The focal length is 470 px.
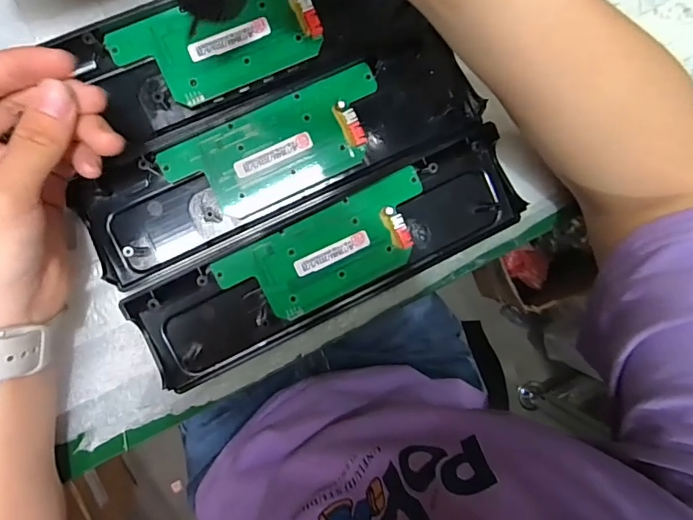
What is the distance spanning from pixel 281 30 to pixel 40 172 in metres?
0.159

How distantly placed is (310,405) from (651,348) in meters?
0.276

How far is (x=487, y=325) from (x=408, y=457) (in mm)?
967

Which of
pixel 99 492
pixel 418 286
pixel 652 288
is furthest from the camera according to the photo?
pixel 99 492

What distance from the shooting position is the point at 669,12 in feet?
1.082

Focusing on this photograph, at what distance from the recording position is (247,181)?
0.284m

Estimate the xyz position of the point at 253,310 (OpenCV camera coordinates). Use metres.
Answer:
(-0.059, 0.032, 0.298)

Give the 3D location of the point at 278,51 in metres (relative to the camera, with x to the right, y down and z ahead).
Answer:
(-0.041, -0.125, 0.282)

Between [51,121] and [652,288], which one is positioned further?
[652,288]

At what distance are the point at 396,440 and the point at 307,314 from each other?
0.104 meters

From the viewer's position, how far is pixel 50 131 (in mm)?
199

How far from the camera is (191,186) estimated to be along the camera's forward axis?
286 mm

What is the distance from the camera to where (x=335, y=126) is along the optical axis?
0.289 m

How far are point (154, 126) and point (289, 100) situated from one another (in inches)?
3.26

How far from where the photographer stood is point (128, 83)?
0.275m

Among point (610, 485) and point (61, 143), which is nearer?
point (61, 143)

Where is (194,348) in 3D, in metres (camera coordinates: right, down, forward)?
(-0.095, 0.055, 0.292)

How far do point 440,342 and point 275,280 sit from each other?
0.866 feet

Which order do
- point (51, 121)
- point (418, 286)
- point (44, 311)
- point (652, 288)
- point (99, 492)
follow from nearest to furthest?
point (51, 121) → point (44, 311) → point (652, 288) → point (418, 286) → point (99, 492)

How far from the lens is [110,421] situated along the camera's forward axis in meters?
0.293

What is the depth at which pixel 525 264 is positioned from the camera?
975 mm

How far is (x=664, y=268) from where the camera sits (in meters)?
0.244
